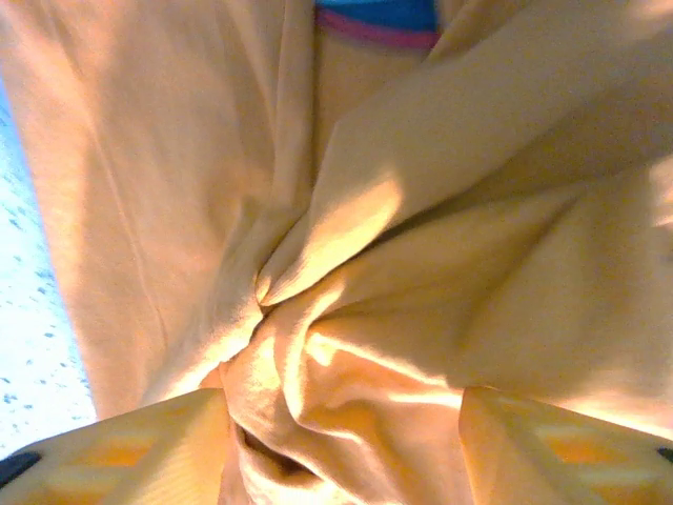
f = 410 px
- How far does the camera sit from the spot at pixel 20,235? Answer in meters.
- 0.156 meters
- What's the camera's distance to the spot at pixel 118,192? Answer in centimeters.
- 14.1 centimeters
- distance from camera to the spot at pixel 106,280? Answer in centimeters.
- 15.3 centimeters
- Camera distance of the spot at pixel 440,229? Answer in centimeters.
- 9.9 centimeters
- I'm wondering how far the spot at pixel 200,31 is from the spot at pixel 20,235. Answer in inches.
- 4.2 inches
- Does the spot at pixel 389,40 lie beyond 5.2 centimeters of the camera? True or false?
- true
